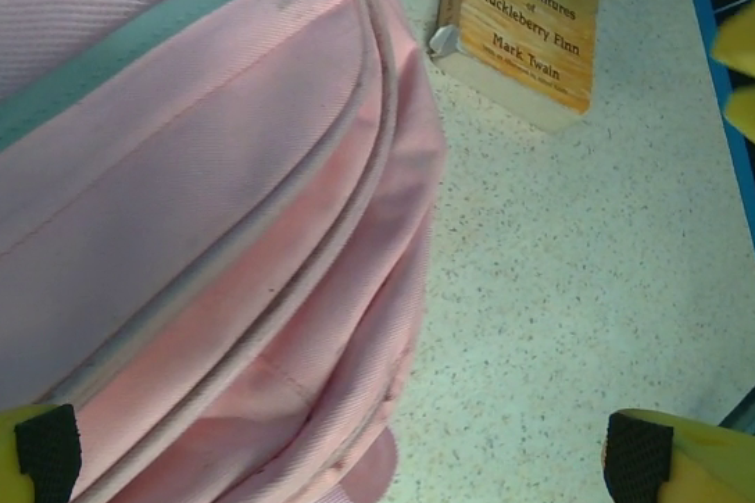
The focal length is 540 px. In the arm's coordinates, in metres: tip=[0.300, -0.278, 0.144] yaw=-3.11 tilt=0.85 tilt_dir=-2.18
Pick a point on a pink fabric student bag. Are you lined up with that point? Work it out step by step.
Pink fabric student bag: at (164, 164)
Going straight down, the gripper lands at: (215, 401)
Error right in the picture ≈ -0.017 m
Error up in the picture ≈ 0.060 m
Picture right, in the arm's axes = (cos(yaw), sin(yaw)) = (cos(-3.11), sin(-3.11)) = (-1.000, -0.032)
Picture up, in the arm's axes = (-sin(yaw), cos(yaw)) = (0.032, -1.000)
Move = error right * picture right + error up * picture up = -0.017 * (-1.000, -0.032) + 0.060 * (0.032, -1.000) = (0.019, -0.059) m
Target = tip + move = (0.300, -0.278) + (0.019, -0.059) = (0.319, -0.337) m
Distance to move = sqrt(0.019^2 + (-0.059)^2) = 0.062 m
Lined up (within 0.02 m)? 0.062 >= 0.02, so no
